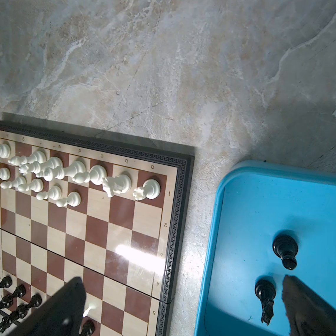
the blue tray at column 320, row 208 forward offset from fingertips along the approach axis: 7.1 cm.
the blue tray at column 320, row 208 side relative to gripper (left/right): Right.
